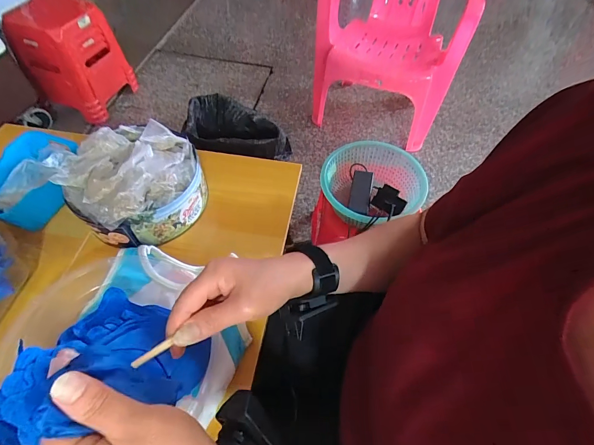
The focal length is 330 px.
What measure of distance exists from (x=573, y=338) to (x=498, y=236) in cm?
8.4

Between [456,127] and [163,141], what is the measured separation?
1.17 metres

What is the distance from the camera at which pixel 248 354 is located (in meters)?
0.41

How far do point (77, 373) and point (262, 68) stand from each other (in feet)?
4.81

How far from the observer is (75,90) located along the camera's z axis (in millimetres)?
1161

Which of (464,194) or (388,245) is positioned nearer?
(464,194)

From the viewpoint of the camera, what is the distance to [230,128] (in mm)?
989

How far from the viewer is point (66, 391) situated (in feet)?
0.67

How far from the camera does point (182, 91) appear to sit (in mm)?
1407

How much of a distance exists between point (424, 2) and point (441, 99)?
36.8 centimetres

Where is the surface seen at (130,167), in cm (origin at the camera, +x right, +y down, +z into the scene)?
(-21.3, -7.1, 42.9)

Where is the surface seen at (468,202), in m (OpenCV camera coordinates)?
(0.149, -0.017, 0.290)

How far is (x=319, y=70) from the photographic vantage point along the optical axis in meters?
1.26

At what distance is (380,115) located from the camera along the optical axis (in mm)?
1349

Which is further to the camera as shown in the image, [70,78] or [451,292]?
[70,78]

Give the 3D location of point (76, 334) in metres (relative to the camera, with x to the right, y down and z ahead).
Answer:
(-0.256, 0.129, 0.388)

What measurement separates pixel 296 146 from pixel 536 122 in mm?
1037

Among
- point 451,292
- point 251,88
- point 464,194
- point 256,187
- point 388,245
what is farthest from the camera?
point 251,88

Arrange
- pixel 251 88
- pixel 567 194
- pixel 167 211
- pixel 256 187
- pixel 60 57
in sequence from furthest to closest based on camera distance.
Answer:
pixel 251 88 > pixel 60 57 > pixel 256 187 > pixel 167 211 > pixel 567 194

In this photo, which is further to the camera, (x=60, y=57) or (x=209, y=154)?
(x=60, y=57)

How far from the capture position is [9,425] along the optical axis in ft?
1.06

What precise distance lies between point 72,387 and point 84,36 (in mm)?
1284

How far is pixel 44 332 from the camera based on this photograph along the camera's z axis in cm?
41.3
